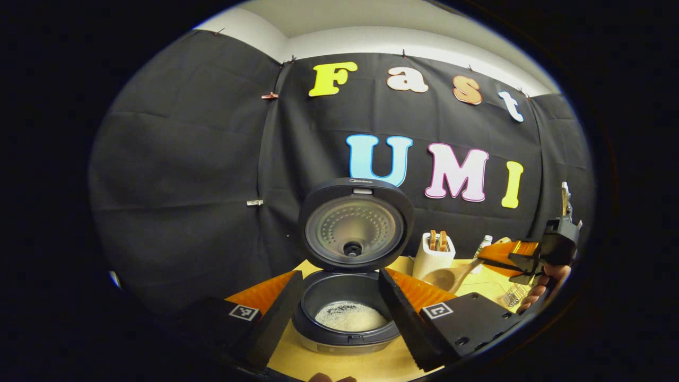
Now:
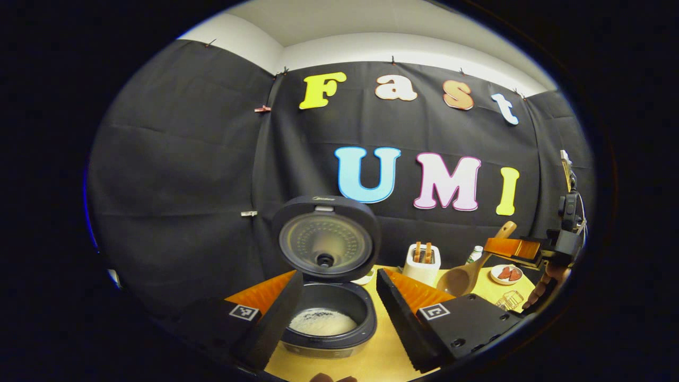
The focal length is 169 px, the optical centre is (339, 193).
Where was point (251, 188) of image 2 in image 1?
[257, 175]
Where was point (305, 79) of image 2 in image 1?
[315, 68]
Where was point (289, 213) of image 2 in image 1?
[322, 197]
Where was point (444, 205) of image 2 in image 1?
[454, 195]
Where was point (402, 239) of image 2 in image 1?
[413, 228]
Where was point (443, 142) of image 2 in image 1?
[453, 134]
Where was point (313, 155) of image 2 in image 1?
[323, 142]
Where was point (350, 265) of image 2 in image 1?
[377, 253]
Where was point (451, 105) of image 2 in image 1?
[461, 99]
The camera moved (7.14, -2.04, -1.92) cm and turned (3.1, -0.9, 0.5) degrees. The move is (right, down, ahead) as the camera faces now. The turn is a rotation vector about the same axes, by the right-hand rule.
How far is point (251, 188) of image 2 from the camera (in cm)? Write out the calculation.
In image 1: (257, 175)
Lens distortion: too large to triangulate
Estimated depth ≈ 91.2 cm
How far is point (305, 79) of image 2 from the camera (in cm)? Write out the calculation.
In image 1: (315, 68)
Lens distortion: too large to triangulate
Estimated depth ≈ 88.5 cm
